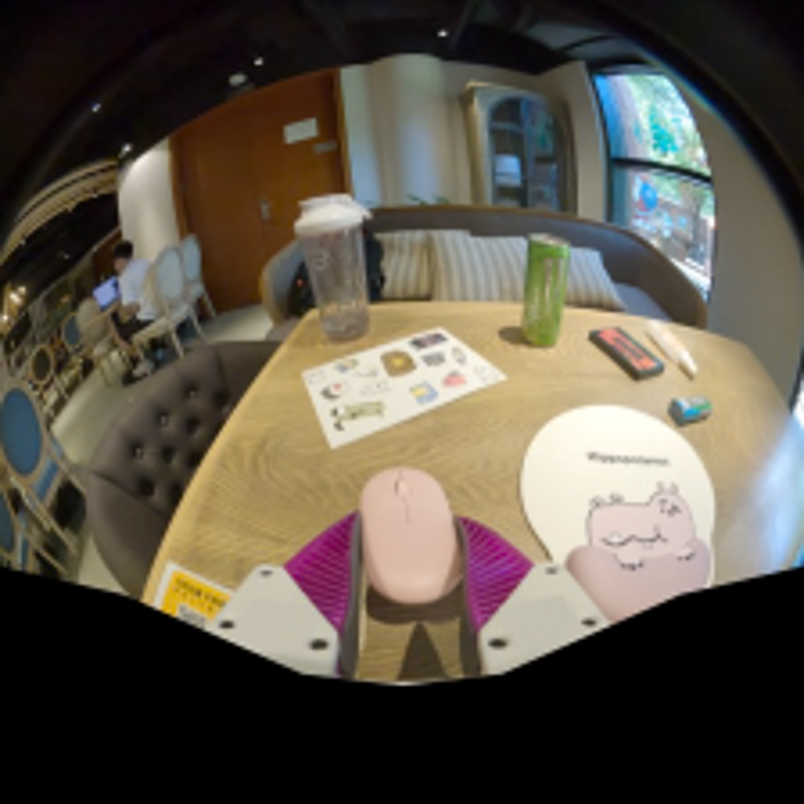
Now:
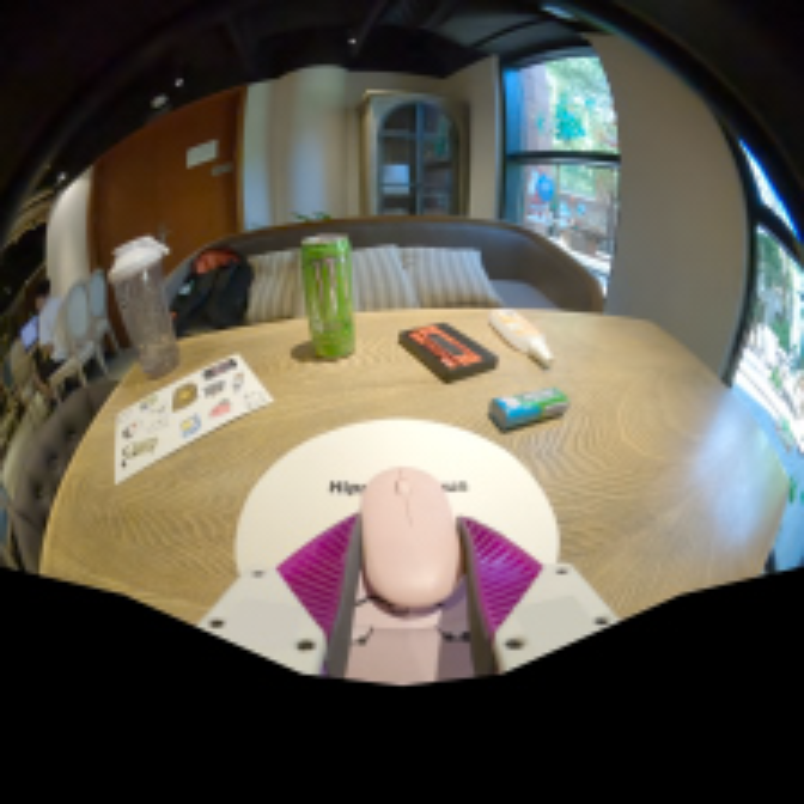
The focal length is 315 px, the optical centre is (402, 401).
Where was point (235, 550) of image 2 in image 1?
[523, 510]
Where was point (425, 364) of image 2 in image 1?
[615, 361]
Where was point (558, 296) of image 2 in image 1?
[669, 305]
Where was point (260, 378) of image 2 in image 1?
[481, 355]
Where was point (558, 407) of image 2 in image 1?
[707, 412]
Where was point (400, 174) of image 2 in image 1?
[511, 165]
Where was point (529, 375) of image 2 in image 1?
[683, 382]
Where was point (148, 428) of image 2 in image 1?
[362, 392]
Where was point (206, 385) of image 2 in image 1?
[422, 355]
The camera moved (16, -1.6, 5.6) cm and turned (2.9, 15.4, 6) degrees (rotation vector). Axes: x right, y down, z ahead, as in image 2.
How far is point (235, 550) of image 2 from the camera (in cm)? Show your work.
Same point in image 1: (523, 510)
Lens distortion: too large to triangulate
Depth ~ 18.1 cm
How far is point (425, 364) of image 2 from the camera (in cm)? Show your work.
Same point in image 1: (615, 361)
Lens distortion: too large to triangulate
Depth ~ 37.9 cm
